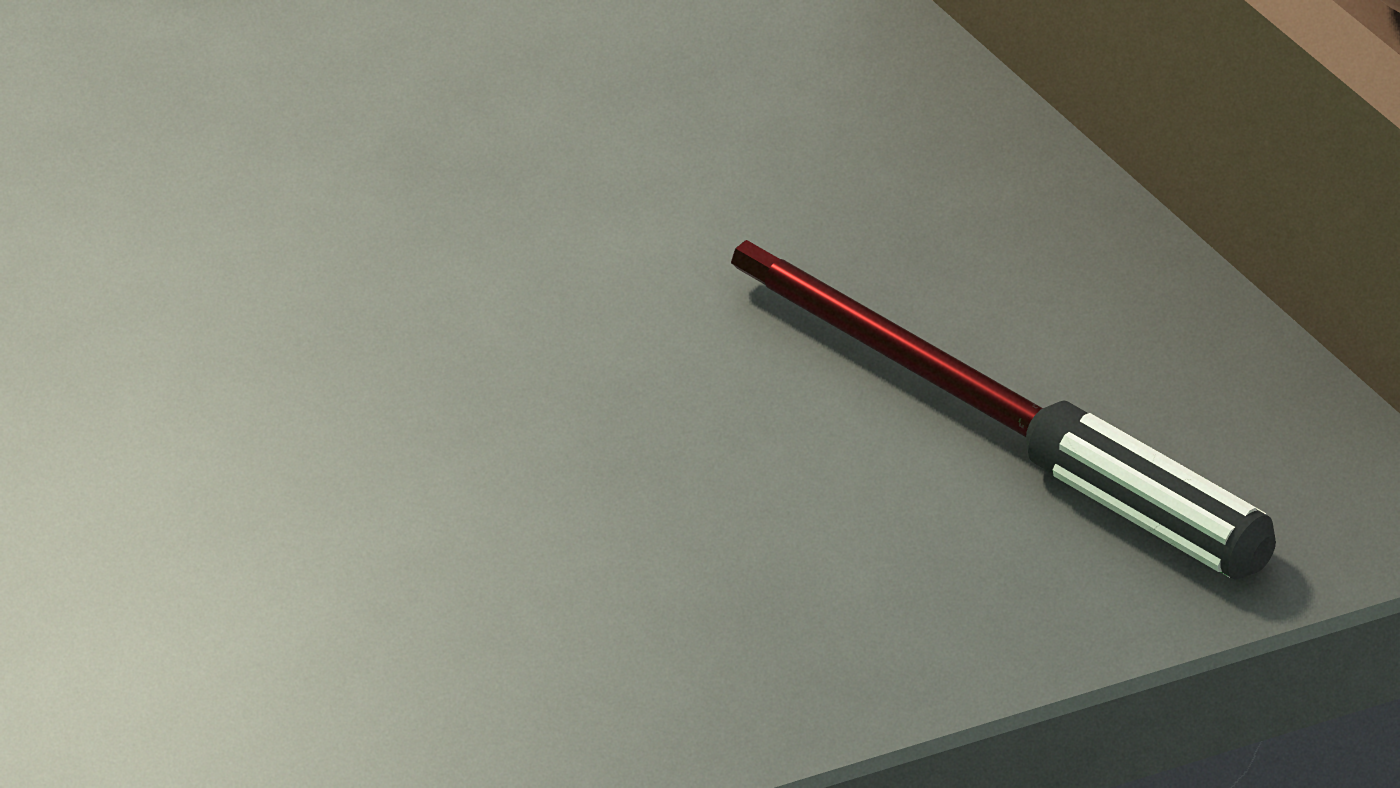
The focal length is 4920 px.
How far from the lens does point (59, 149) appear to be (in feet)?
3.56

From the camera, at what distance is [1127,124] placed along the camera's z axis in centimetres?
104.6

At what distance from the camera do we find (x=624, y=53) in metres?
1.09

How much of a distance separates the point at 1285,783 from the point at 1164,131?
0.76 meters

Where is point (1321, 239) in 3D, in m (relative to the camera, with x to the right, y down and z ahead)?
(0.126, -0.031, 0.996)

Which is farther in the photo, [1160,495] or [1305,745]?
[1305,745]

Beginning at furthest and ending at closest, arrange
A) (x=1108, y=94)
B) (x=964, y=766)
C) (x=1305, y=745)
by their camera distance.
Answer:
(x=1305, y=745), (x=1108, y=94), (x=964, y=766)

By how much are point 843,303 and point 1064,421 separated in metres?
0.06

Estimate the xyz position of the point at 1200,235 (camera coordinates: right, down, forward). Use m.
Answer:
(0.106, -0.033, 1.040)

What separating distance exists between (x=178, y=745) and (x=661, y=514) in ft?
0.36

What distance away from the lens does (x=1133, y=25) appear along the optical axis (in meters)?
1.02

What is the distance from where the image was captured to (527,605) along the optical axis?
0.98 meters

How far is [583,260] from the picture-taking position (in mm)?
1048

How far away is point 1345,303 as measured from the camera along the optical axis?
99.9 centimetres

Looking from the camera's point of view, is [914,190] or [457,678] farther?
[914,190]

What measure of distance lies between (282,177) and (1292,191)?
0.22m

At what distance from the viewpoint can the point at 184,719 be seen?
3.160 feet
